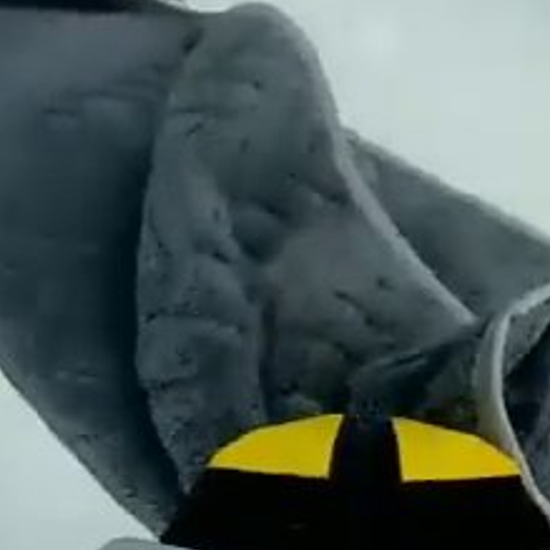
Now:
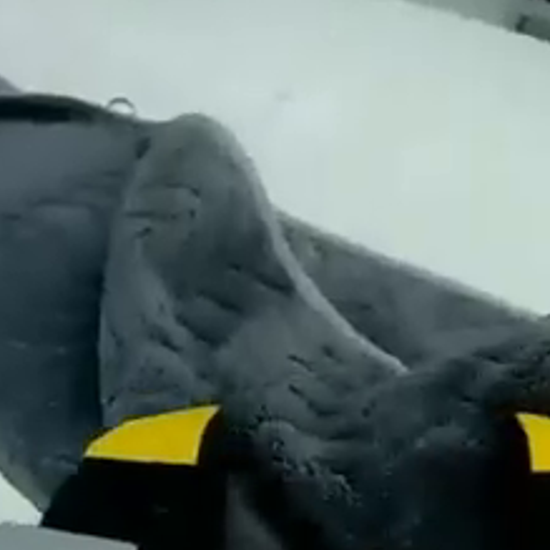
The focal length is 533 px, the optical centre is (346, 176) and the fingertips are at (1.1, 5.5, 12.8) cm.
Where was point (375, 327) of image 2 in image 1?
[434, 255]
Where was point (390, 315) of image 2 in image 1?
[449, 245]
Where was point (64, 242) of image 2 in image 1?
[103, 137]
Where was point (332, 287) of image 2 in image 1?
[391, 205]
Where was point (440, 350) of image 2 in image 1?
[499, 288]
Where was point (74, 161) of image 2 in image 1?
[119, 54]
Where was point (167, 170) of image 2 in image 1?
[223, 63]
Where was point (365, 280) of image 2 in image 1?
[423, 206]
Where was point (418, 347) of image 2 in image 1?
[477, 283]
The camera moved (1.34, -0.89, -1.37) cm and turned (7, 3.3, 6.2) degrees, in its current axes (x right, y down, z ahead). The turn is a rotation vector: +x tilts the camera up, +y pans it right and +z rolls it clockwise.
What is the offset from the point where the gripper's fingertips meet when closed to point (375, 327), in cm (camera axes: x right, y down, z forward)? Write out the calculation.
Same point in image 1: (434, 255)
Lens distortion: small
With the camera's turn undone = (434, 255) rotated by (-7, -3.3, -6.2) degrees = (416, 313)
Parallax in x = 416 - 375 = 41 px
Pixels from centre = 416 - 346 = 70 px
Depth = (focal length × move right - pixels from centre × move ahead) / parallax = (533 × 1.34 - 70 × (-1.37)) / 41 = (714.22 - (-95.9)) / 41 = 810.12 / 41 = 19.8 cm
Right of the camera ≈ 1.1 cm
Down from the camera ≈ 5.8 cm
From the fingertips = (right, down, depth) - fingertips = (1.1, 5.8, 19.8) - (1.1, 5.5, 12.8) = (0.0, 0.3, 7.0) cm
Would the fingertips close on that exact spot? no
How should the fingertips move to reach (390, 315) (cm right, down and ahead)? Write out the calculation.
Same point in image 1: (449, 245)
Lens distortion: small
With the camera's turn undone = (449, 245) rotated by (-7, -3.3, -6.2) degrees = (430, 301)
Parallax in x = 430 - 390 = 40 px
Pixels from centre = 430 - 346 = 84 px
Depth = (focal length × move right - pixels from centre × move ahead) / parallax = (533 × 1.34 - 84 × (-1.37)) / 40 = (714.22 - (-115.08)) / 40 = 829.3 / 40 = 20.7 cm
Right of the camera = (x - centre x) × depth / focal length = (390 - 346) × 20.7 / 533 = 1.7 cm
Down from the camera = (y - centre y) × depth / focal length = (315 - 176) × 20.7 / 533 = 5.4 cm
From the fingertips = (right, down, depth) - fingertips = (1.7, 5.4, 20.7) - (1.1, 5.5, 12.8) = (0.6, -0.1, 7.9) cm
Would the fingertips close on that exact spot? no
